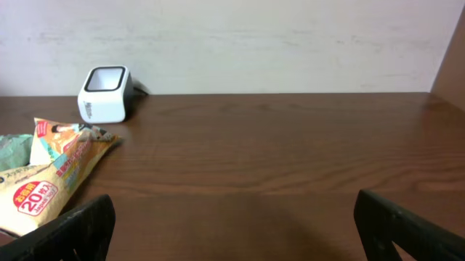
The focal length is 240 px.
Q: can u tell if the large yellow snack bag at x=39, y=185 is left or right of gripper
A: left
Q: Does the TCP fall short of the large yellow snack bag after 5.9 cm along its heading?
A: yes
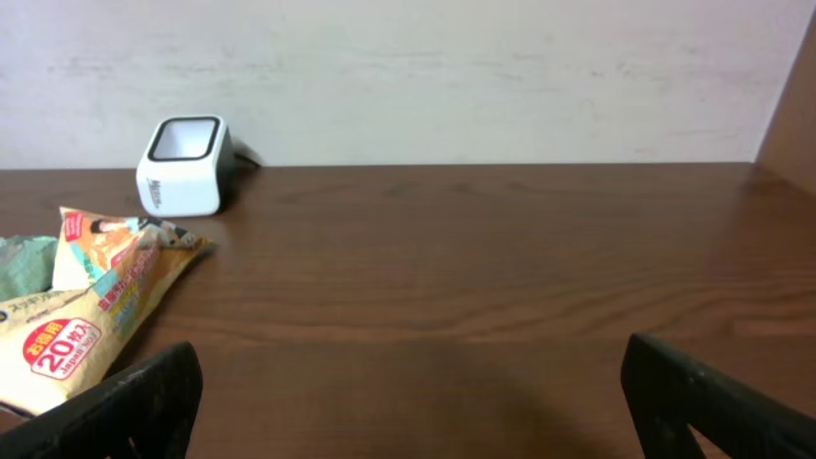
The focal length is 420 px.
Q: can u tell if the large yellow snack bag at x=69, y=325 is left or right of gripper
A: left
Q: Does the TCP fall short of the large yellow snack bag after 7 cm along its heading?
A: yes
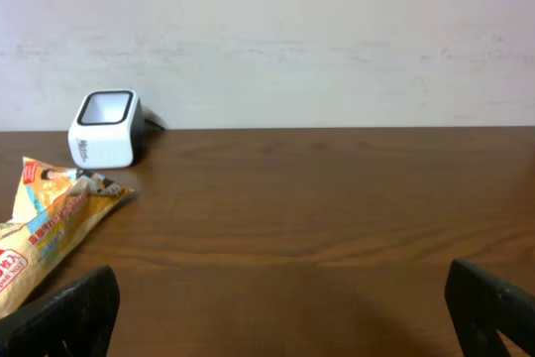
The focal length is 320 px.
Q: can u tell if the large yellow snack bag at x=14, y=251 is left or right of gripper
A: left
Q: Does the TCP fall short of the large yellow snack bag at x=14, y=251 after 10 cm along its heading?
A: yes
